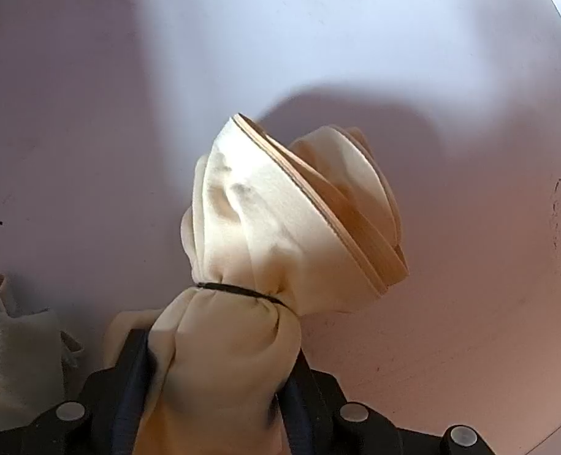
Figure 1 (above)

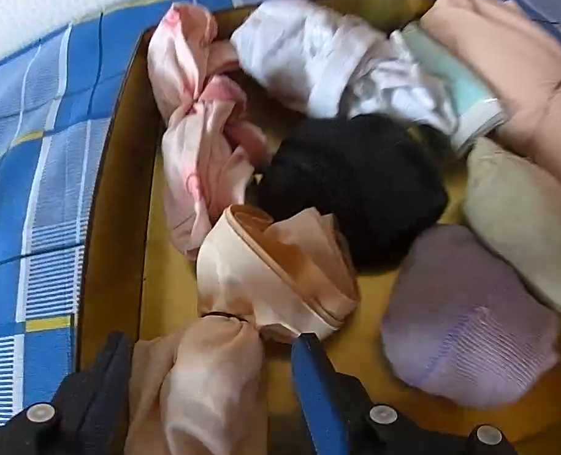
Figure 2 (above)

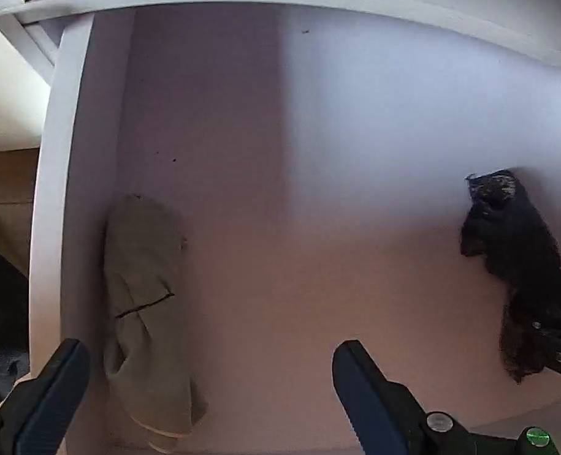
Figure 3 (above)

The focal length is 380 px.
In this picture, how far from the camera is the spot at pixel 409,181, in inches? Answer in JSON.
{"answer_in": 9.7}
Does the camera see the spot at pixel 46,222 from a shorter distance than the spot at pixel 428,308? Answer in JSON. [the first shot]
{"answer": true}
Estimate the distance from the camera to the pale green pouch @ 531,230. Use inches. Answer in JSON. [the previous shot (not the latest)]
{"answer_in": 5.3}
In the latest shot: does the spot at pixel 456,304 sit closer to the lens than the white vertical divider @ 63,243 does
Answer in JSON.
{"answer": false}
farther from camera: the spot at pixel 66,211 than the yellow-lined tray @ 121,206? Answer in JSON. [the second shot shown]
{"answer": true}
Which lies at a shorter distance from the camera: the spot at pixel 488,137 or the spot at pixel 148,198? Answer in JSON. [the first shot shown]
{"answer": "spot at pixel 148,198"}
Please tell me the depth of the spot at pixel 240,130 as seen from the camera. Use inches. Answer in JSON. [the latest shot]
{"answer_in": 9.3}
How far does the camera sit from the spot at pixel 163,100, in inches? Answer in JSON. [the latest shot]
{"answer_in": 9.1}
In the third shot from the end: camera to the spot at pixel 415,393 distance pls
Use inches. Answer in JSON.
{"answer_in": 6.2}
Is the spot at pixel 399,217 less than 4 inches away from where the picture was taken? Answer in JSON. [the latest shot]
{"answer": false}
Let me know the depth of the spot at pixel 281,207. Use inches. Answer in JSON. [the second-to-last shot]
{"answer_in": 6.8}
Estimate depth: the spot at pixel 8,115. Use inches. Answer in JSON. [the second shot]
{"answer_in": 10.9}
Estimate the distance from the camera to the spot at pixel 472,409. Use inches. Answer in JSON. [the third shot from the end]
{"answer_in": 6.5}
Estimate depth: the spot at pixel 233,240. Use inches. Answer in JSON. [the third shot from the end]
{"answer_in": 4.1}
